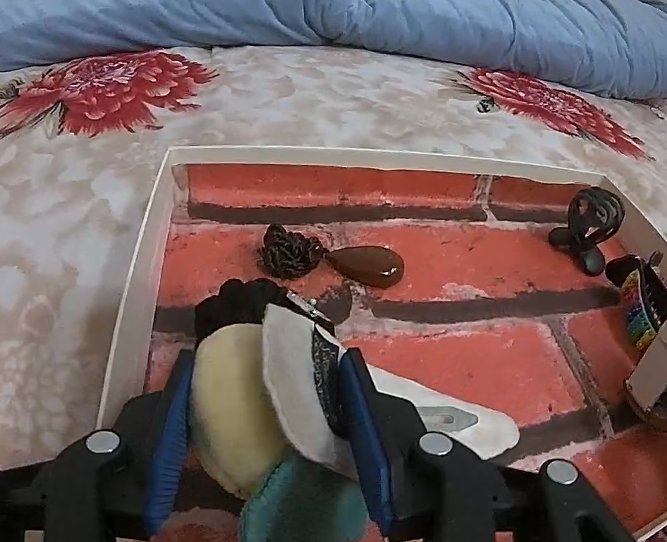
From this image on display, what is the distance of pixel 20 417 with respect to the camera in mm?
129

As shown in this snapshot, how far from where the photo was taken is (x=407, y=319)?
20.2cm

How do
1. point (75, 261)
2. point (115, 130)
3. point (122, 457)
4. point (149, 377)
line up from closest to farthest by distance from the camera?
point (122, 457), point (149, 377), point (75, 261), point (115, 130)

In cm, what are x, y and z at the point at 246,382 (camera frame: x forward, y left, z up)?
(9.8, 2.0, -2.6)

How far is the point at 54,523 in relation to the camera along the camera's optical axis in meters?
0.049

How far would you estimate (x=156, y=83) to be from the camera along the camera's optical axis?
40.7 cm

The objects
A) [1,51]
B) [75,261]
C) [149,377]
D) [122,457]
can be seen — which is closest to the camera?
[122,457]

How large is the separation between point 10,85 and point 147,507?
572mm

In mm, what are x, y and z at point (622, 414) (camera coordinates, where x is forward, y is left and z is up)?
(173, -147, -71)

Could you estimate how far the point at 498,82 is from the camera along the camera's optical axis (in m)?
0.558

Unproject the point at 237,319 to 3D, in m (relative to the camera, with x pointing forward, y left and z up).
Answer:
(0.158, 0.035, -0.018)

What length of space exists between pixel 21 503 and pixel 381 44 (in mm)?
630

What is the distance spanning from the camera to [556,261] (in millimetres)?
255

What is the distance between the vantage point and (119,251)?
207 mm

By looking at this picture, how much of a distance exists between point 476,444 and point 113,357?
13.1cm

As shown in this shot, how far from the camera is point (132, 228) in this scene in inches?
8.76

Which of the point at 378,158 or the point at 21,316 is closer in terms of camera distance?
the point at 21,316

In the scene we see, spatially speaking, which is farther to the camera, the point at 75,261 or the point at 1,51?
the point at 1,51

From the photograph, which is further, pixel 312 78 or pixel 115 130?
pixel 312 78

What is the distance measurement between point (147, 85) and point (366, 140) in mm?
244

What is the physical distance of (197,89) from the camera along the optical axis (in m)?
0.404

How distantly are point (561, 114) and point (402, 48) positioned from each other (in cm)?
24.2

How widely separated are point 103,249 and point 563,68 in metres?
0.722
